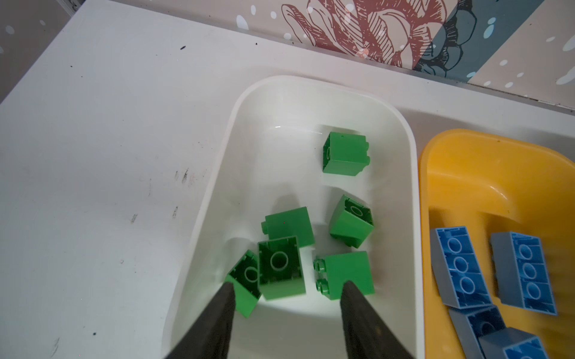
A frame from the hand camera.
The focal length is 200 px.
In camera coordinates, the green lego at (346, 159) has a depth of 0.204 m.
For the fingertips to be even with the white container at (268, 177), the arm must advance 0.138 m.
The remaining forward travel before the fingers are even with the blue brick at (460, 279) is 0.060 m.
